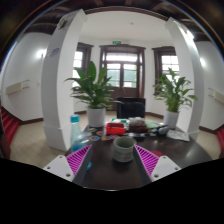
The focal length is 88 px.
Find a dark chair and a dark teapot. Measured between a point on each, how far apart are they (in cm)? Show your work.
Dark chair: at (129, 107), depth ≈ 124.3 cm
Dark teapot: at (138, 124), depth ≈ 64.8 cm
Difference across the image ≈ 16.4 cm
Depth difference = 124.3 − 64.8 = 59.5 cm
Distance = √(difference across the image² + depth difference²) = √(16.4² + 59.5²) = 61.7 cm
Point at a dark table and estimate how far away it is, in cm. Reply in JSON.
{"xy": [105, 172], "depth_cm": 28.8}
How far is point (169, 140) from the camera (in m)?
0.478
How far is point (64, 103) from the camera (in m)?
1.213
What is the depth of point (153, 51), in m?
2.686
